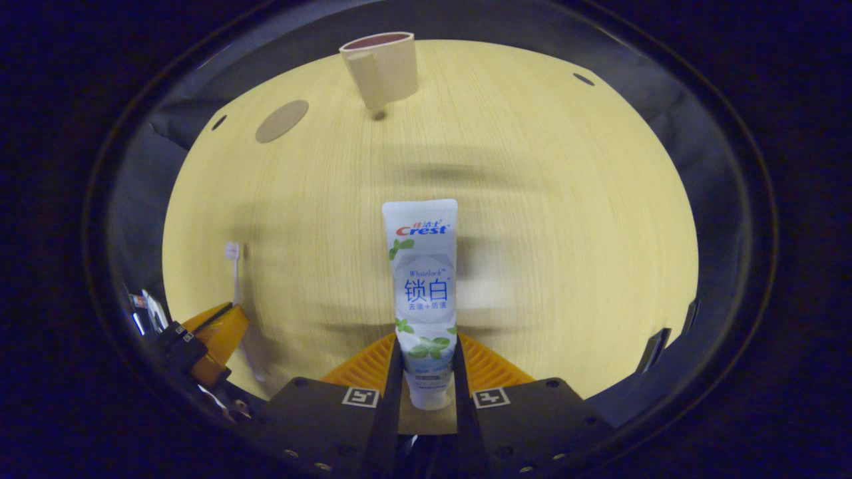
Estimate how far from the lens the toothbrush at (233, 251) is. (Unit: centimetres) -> Close to 15.6 centimetres.
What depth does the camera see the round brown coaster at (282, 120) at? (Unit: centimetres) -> Depth: 17.9 centimetres.
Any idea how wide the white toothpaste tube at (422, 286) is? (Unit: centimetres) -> The white toothpaste tube at (422, 286): about 3.2 centimetres.
